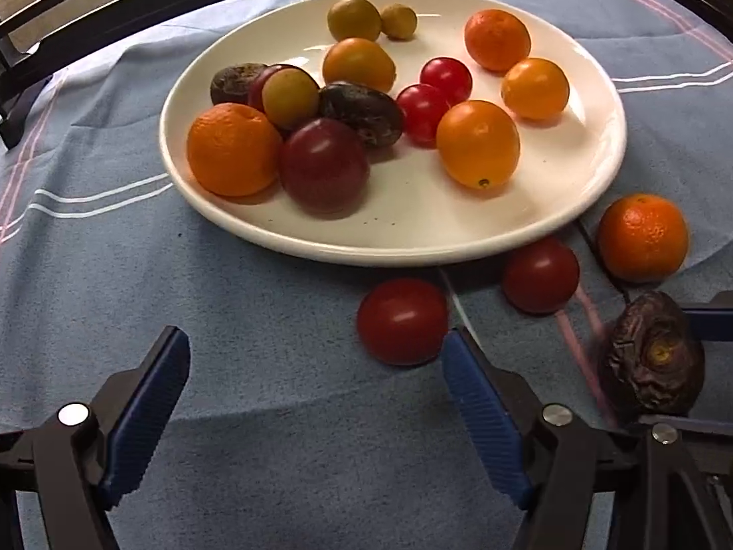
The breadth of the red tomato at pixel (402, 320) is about 3.2 cm.
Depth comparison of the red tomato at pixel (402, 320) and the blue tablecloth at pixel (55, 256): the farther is the blue tablecloth.
